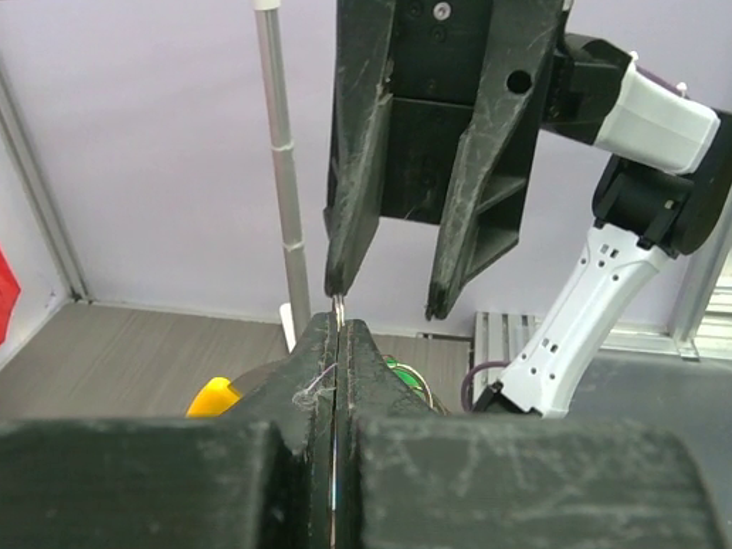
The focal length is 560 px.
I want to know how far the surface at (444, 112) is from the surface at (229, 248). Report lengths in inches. 28.6 inches or so.
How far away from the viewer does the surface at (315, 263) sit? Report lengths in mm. 882 millimeters from the camera.
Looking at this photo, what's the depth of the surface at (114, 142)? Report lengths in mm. The camera is 818 millimeters from the surface at (114, 142).
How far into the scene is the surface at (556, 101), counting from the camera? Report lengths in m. I'd say 0.295 meters.
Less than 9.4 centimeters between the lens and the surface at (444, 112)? no
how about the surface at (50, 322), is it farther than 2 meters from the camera no
